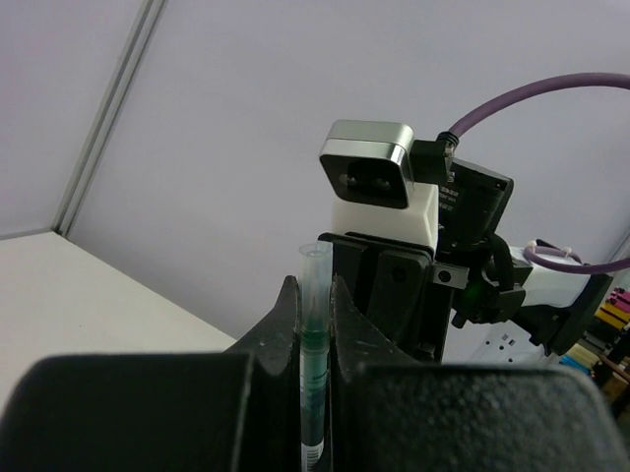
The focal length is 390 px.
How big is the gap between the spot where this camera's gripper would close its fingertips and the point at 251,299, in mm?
703

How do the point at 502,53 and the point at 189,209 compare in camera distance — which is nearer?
the point at 502,53

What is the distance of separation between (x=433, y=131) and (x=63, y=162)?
730 millimetres

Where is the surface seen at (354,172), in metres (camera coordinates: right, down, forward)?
(0.016, -0.031, 0.186)

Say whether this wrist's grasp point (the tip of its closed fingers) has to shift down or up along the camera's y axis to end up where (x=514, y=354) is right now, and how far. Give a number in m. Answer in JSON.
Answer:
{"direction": "down", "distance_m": 0.132}

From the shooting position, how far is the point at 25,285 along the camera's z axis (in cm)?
60.6

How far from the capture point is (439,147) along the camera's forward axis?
176 millimetres

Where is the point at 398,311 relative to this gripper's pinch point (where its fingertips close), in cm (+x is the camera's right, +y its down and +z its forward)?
(3.7, 1.5, 2.9)

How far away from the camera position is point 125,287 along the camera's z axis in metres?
0.745

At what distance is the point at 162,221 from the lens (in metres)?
0.828

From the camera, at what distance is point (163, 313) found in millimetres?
734

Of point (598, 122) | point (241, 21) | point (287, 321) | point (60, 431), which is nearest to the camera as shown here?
point (60, 431)

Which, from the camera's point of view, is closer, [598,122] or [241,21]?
[598,122]

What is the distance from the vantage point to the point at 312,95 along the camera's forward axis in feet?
2.447

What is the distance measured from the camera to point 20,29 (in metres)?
0.560

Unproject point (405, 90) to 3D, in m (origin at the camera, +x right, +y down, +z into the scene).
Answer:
(0.158, -0.274, 0.720)

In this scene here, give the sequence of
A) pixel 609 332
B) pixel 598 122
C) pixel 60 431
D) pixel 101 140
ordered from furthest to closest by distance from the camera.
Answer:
pixel 609 332
pixel 101 140
pixel 598 122
pixel 60 431

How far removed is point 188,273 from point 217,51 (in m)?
0.461

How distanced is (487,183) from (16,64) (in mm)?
698

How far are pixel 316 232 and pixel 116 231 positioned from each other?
44.4 cm

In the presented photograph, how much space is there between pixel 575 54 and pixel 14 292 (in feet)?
3.293

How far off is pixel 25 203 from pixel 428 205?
0.817m

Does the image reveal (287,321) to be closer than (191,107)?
Yes

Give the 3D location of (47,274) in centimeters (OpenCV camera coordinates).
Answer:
(-47.1, 6.5, 66.0)

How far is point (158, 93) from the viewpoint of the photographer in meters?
0.785

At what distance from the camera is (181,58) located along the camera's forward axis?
2.521 feet

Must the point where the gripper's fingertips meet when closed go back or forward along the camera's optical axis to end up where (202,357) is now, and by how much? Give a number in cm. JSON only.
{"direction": "back", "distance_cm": 11.4}
